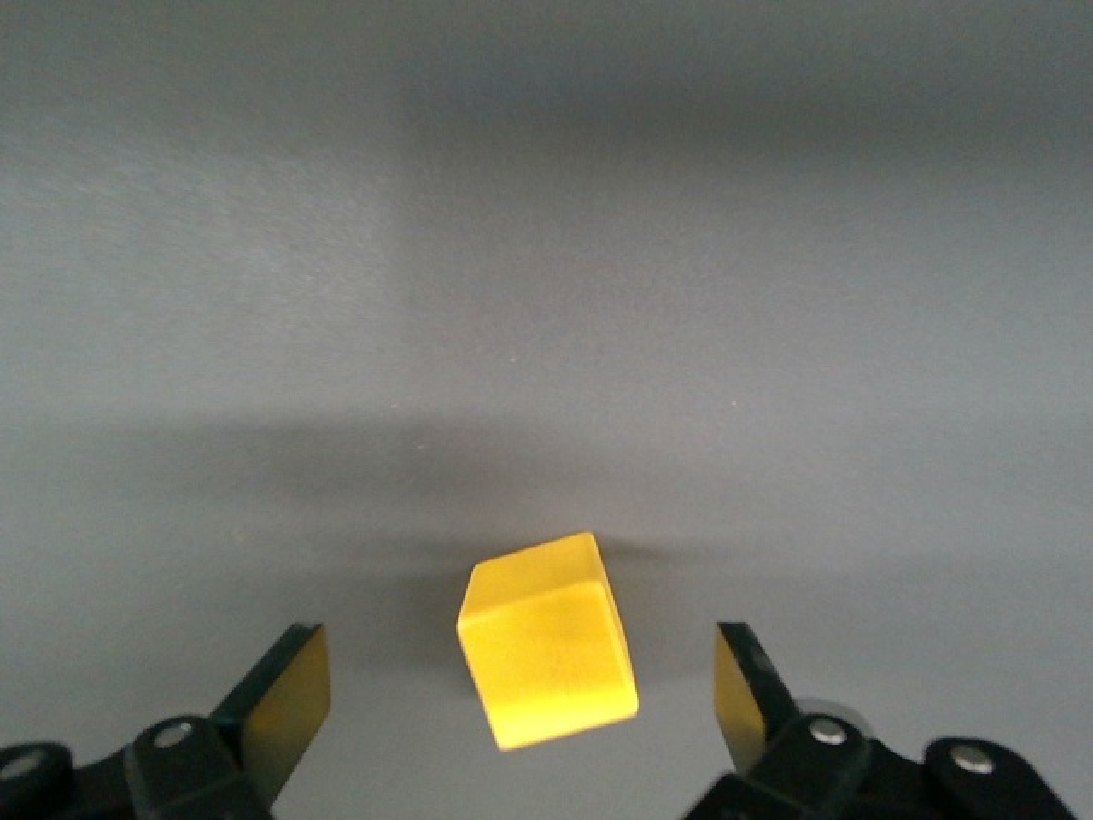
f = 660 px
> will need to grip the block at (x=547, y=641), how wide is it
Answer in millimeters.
50 mm
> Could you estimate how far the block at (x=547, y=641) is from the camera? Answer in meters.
0.208 m
